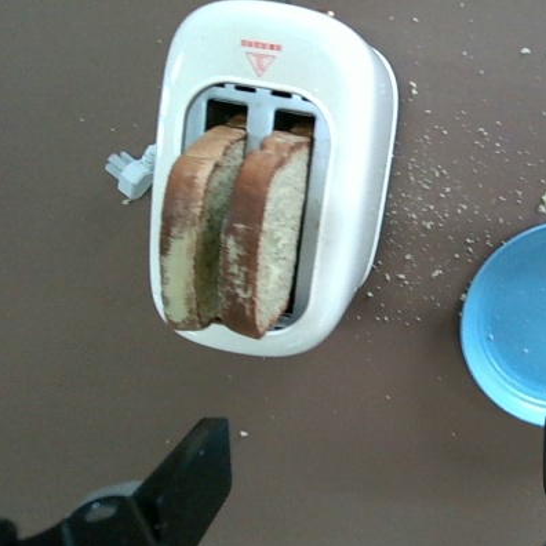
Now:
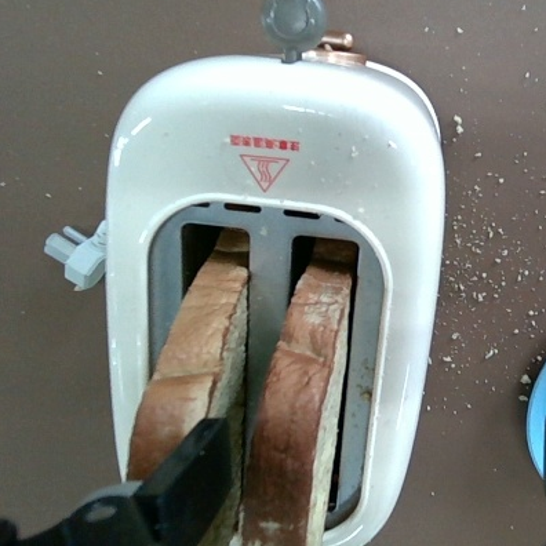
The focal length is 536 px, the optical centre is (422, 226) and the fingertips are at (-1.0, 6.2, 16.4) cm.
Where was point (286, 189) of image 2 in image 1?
[272, 75]
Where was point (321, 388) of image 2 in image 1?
[277, 161]
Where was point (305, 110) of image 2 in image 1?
[286, 26]
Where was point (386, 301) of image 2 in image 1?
[331, 152]
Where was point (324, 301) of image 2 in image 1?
[288, 137]
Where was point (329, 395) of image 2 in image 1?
[284, 174]
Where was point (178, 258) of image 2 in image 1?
[203, 122]
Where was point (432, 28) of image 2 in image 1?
[395, 17]
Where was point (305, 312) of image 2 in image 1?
[275, 138]
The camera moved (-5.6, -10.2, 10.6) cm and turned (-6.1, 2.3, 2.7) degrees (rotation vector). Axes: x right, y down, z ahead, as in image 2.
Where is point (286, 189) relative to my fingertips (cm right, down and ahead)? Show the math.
Match in image 1: (272, 75)
Lens distortion: small
Without the rotation = (272, 75) rotated by (6.1, -2.3, -2.7) degrees = (234, 17)
Parallax in y = 17 - 189 = -172 px
Pixels from centre = 17 - 226 = -209 px
Depth = (focal length * move down - pixels from centre * move ahead) / parallax = (536 * (-10.2) - (-209) * 10.6) / (-172) = (-5467.2 - (-2215.4)) / (-172) = -3251.8 / (-172) = 18.9 cm
Right of the camera = (x - centre x) * depth / focal length = (286 - 422) * 18.9 / 536 = -4.8 cm
Down from the camera = (y - centre y) * depth / focal length = (189 - 226) * 18.9 / 536 = -1.3 cm
Offset = (right, down, depth) - fingertips = (-4.8, -1.3, 18.9) - (-1.0, 6.2, 16.4) = (-3.8, -7.5, 2.5) cm
Between the fingers? no
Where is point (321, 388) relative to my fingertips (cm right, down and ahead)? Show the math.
Match in image 1: (277, 161)
Lens distortion: small
Without the rotation = (277, 161) rotated by (6.1, -2.3, -2.7) degrees = (246, 109)
Parallax in y = 109 - 388 = -279 px
Pixels from centre = 109 - 226 = -117 px
Depth = (focal length * move down - pixels from centre * move ahead) / parallax = (536 * (-10.2) - (-117) * 10.6) / (-279) = (-5467.2 - (-1240.2)) / (-279) = -4227 / (-279) = 15.2 cm
Right of the camera = (x - centre x) * depth / focal length = (321 - 422) * 15.2 / 536 = -2.9 cm
Down from the camera = (y - centre y) * depth / focal length = (388 - 226) * 15.2 / 536 = 4.6 cm
Offset = (right, down, depth) - fingertips = (-2.9, 4.6, 15.2) - (-1.0, 6.2, 16.4) = (-1.9, -1.6, -1.2) cm
Between the fingers? maybe
